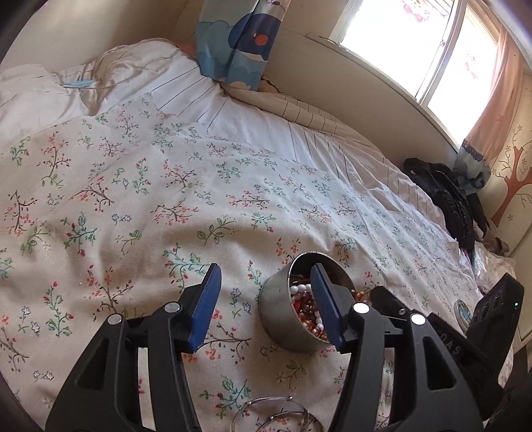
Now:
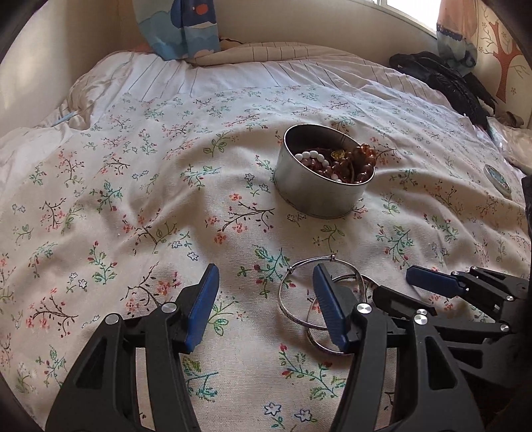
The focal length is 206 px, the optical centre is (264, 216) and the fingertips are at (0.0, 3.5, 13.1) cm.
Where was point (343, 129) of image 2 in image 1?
[344, 254]
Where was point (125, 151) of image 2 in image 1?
[115, 182]
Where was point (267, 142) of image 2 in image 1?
[266, 247]
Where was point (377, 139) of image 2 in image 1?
[371, 275]
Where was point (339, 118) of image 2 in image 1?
[345, 239]
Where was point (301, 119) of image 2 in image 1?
[307, 225]
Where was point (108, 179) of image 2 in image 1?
[85, 213]
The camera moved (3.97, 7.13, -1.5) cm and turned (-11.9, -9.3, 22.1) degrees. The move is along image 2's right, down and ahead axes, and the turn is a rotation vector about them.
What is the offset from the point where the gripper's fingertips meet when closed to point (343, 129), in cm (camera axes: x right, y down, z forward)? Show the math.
Same point in image 1: (344, 254)
Lens distortion: too large to triangulate
Depth ≈ 26.2 cm
Right of the camera ≈ 11.5 cm
Down from the camera ≈ -12.6 cm
From the fingertips = (right, down, depth) − fingertips = (11.5, -12.6, 26.2) − (0.0, 3.5, 13.1) = (11.5, -16.1, 13.1) cm
If I closed now, would that point be between the fingertips? no
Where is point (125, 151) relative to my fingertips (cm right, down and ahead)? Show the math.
Same point in image 1: (115, 182)
Lens distortion: too large to triangulate
Depth ≈ 22.8 cm
Right of the camera ≈ -19.3 cm
Down from the camera ≈ -9.1 cm
From the fingertips = (right, down, depth) − fingertips = (-19.3, -9.1, 22.8) − (0.0, 3.5, 13.1) = (-19.3, -12.6, 9.7) cm
If I closed now, would that point be between the fingertips? no
